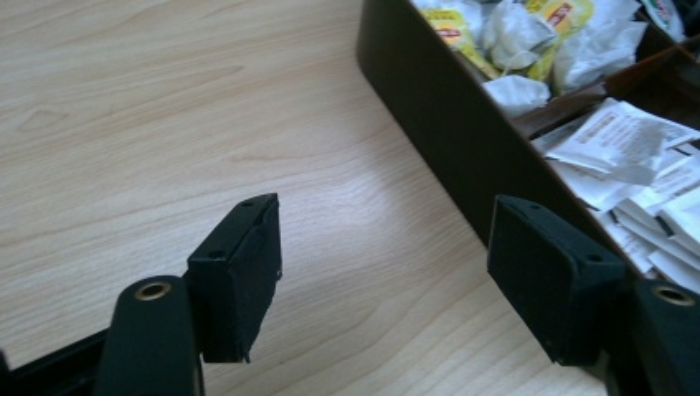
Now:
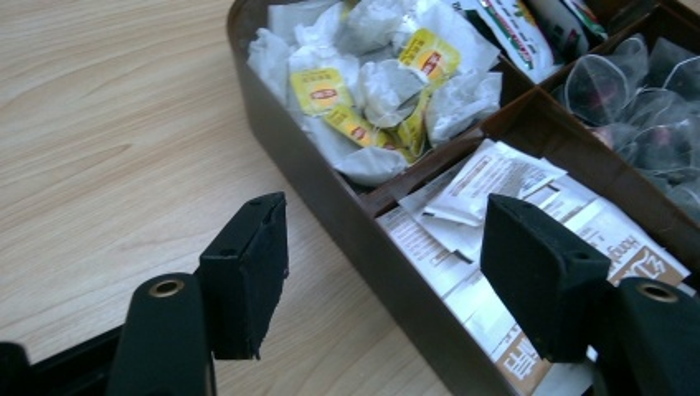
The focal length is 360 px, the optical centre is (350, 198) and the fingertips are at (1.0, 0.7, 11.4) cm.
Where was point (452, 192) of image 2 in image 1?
[579, 139]
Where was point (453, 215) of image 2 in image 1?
[579, 161]
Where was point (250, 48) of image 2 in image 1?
out of view
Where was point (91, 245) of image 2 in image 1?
[205, 152]
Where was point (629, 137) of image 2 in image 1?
out of view
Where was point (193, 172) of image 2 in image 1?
[303, 99]
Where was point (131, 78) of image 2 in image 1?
[246, 6]
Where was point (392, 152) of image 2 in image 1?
[535, 83]
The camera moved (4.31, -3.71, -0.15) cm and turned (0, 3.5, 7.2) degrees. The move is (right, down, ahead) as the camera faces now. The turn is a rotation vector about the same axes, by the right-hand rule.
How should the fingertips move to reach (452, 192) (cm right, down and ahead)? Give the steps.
Match in image 1: (579, 139)
Lens distortion: small
With the camera's turn undone = (579, 139) rotated by (0, -3.5, -7.2) degrees = (541, 115)
Parallax in x = 541 - 452 = 89 px
Pixels from centre = 541 - 350 = 191 px
Depth = (focal length * move right - pixels from centre * move ahead) / parallax = (360 * 4.31 - 191 * (-0.15)) / 89 = (1551.6 - (-28.65)) / 89 = 1580.25 / 89 = 17.8 cm
Right of the camera = (x - centre x) * depth / focal length = (452 - 350) * 17.8 / 360 = 5.0 cm
Down from the camera = (y - centre y) * depth / focal length = (192 - 198) * 17.8 / 360 = -0.3 cm
Offset = (right, down, depth) - fingertips = (5.0, -0.3, 17.8) - (1.0, 0.7, 11.4) = (4.0, -1.0, 6.4) cm
Would closing now pinch that exact spot? no
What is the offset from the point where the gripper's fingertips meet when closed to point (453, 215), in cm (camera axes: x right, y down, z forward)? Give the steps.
Match in image 1: (579, 161)
Lens distortion: small
With the camera's turn undone = (579, 161) rotated by (0, -3.5, -7.2) degrees = (543, 136)
Parallax in x = 543 - 453 = 90 px
Pixels from centre = 543 - 350 = 193 px
Depth = (focal length * move right - pixels from centre * move ahead) / parallax = (360 * 4.31 - 193 * (-0.15)) / 90 = (1551.6 - (-28.95)) / 90 = 1580.55 / 90 = 17.6 cm
Right of the camera = (x - centre x) * depth / focal length = (453 - 350) * 17.6 / 360 = 5.0 cm
Down from the camera = (y - centre y) * depth / focal length = (215 - 198) * 17.6 / 360 = 0.8 cm
Offset = (right, down, depth) - fingertips = (5.0, 0.8, 17.6) - (1.0, 0.7, 11.4) = (4.0, 0.1, 6.2) cm
Would closing now pinch that exact spot? no
